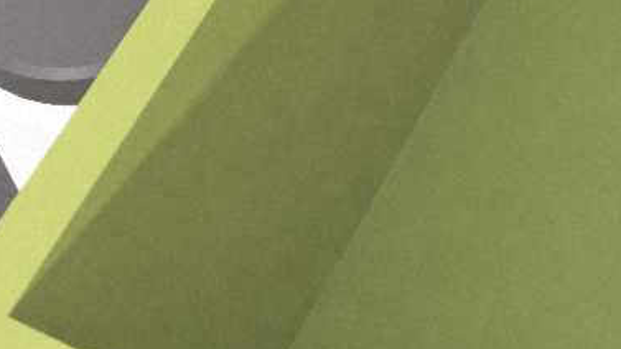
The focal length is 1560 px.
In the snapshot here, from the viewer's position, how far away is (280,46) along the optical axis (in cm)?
32.9

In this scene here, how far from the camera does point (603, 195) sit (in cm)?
44.8

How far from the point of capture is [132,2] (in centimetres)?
35.1

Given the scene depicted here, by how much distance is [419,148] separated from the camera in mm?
460

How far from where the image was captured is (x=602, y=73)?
18.43 inches
